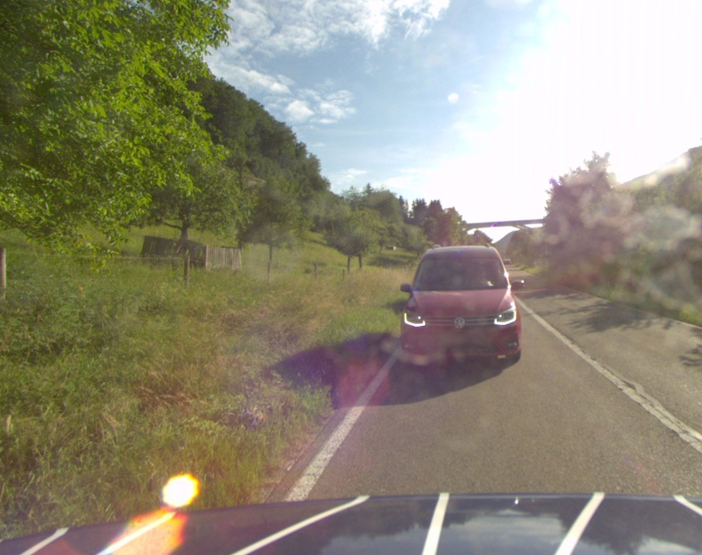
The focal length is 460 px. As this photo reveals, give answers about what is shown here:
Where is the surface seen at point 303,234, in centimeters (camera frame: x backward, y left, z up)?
(-2583, 224, 237)

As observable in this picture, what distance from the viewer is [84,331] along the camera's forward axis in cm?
683

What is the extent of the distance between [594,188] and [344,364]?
28214 mm

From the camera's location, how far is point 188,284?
13044mm

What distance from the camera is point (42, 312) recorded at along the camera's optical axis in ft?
23.3

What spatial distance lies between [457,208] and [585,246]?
41719mm

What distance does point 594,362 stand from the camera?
256 inches

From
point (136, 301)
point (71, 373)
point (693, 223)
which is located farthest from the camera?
point (693, 223)

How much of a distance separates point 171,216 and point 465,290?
1328cm

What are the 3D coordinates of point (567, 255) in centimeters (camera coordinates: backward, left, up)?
(-2925, -1512, 151)

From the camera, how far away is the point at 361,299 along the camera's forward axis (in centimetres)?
1452

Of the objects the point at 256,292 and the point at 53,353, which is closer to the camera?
the point at 53,353

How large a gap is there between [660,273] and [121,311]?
1539cm

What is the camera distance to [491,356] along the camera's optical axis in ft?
19.4

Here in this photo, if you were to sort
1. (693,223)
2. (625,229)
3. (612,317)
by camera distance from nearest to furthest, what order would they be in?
(612,317)
(693,223)
(625,229)

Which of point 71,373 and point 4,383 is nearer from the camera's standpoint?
point 4,383

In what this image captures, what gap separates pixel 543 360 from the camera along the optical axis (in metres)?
6.91

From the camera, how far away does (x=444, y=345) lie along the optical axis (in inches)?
239

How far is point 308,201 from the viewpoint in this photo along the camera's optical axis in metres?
66.7

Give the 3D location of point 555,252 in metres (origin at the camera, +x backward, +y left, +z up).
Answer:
(-33.25, -16.09, 1.90)

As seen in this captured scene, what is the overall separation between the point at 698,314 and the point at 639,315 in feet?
5.26

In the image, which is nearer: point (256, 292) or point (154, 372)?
point (154, 372)

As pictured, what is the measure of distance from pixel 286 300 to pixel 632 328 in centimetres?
798
